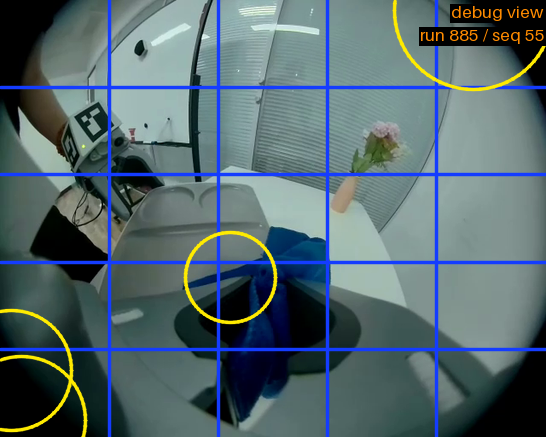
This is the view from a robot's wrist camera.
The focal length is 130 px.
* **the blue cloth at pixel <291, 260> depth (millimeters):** 105
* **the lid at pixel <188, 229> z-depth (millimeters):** 139
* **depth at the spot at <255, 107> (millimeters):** 608
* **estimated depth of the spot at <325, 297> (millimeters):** 65
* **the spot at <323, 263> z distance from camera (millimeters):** 105
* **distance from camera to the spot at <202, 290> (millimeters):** 69
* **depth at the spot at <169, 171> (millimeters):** 1042
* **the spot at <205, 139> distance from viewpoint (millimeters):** 794
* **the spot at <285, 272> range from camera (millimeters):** 102
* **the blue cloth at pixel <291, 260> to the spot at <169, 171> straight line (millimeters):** 1471
